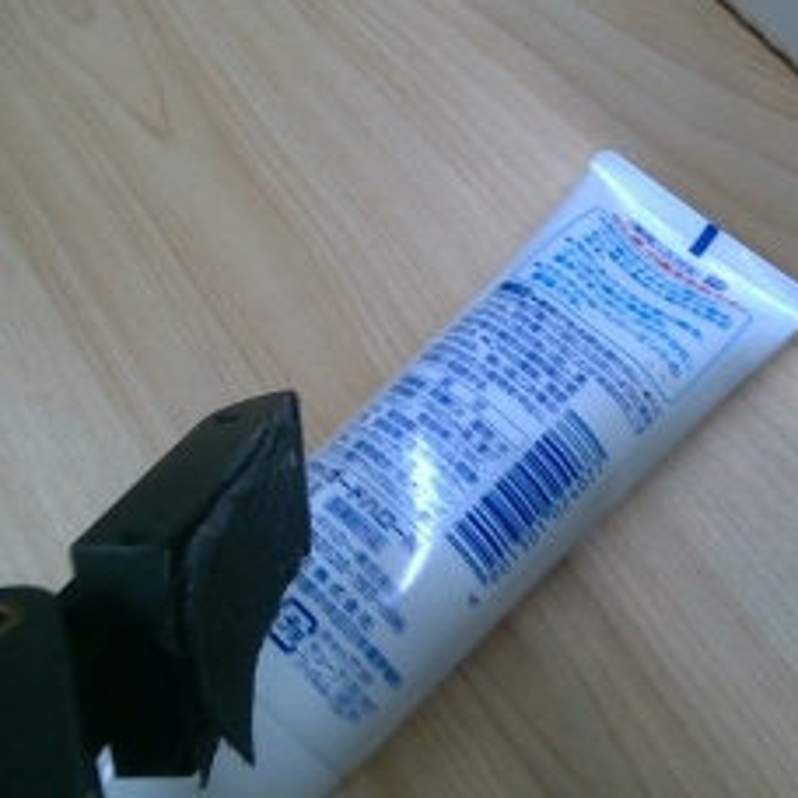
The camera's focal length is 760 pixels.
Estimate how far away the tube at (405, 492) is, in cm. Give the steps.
Physical span ≈ 4.1 cm
Edge pixels: (341, 431), (519, 600)
Span in the image = √((519 - 341)² + (600 - 431)²) = 245 px
Distance from the camera = focal length · physical span / span in the image = 760 · 4.1 / 245 = 12.7 cm
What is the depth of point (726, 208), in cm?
18.4
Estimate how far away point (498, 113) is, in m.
0.195
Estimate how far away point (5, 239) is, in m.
0.176
